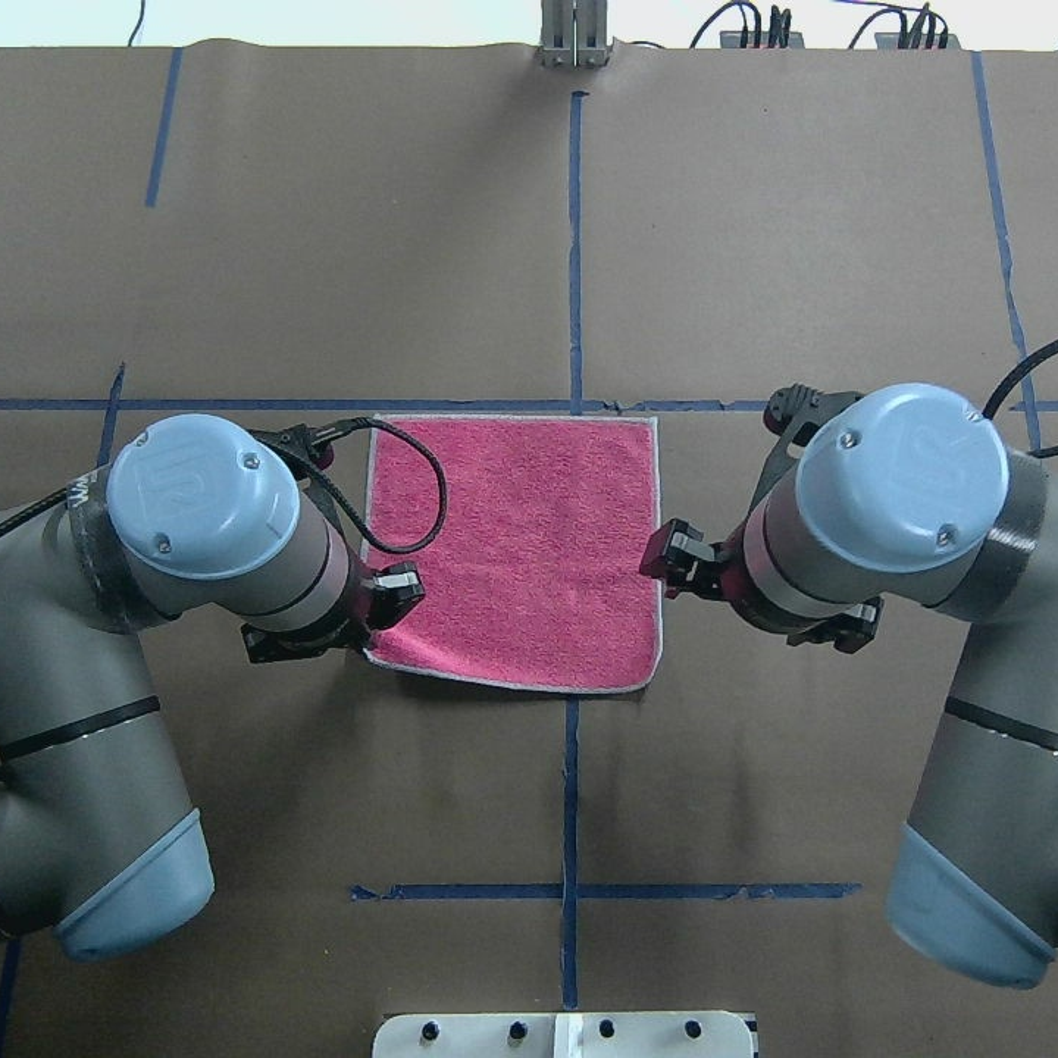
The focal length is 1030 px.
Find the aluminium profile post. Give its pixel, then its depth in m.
(572, 34), 0.992 m
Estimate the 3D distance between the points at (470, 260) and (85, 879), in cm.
63.4
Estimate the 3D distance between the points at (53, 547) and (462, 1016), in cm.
43.3
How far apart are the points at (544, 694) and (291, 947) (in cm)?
25.6
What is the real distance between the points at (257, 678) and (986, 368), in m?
0.67
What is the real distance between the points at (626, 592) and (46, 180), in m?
0.68
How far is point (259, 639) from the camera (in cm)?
69.0
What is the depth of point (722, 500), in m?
0.86
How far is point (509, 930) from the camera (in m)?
0.74
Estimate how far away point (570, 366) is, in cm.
90.8
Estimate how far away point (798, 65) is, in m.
1.03
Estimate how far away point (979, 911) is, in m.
0.43
